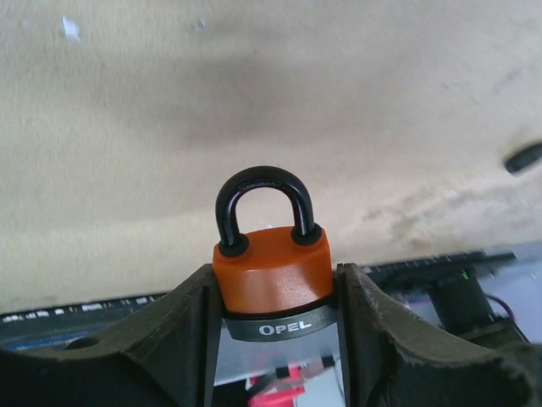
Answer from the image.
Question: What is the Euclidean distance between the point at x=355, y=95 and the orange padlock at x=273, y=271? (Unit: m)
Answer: It comes to 0.088 m.

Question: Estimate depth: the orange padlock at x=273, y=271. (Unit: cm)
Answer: Maybe 12.1 cm.

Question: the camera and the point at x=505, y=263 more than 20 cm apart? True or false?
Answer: true

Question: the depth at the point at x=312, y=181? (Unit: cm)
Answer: Maybe 21.1 cm.

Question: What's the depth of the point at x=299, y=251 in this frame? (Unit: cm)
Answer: I'd say 12.5 cm.

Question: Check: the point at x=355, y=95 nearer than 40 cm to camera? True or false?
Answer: true

